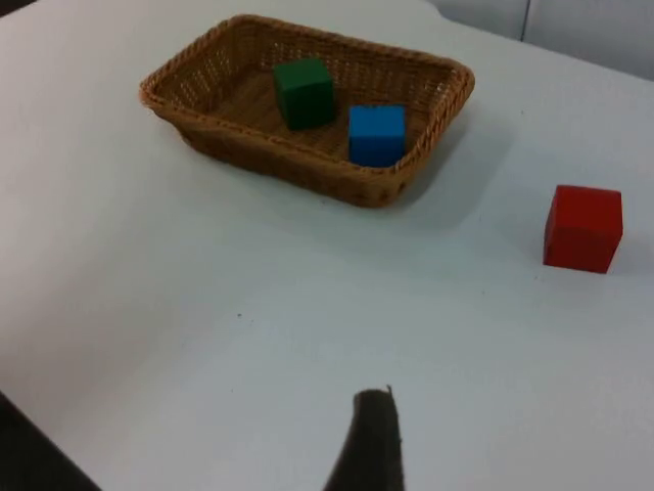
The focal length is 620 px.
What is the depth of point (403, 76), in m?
0.64
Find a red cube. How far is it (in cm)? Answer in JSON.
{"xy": [585, 220], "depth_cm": 48.1}
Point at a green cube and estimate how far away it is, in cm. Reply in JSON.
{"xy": [302, 81], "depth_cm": 61.1}
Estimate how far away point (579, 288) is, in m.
0.50
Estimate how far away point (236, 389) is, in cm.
45.4
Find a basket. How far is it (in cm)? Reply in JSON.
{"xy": [215, 91], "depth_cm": 68.2}
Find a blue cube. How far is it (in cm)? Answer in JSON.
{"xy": [378, 132], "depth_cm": 54.7}
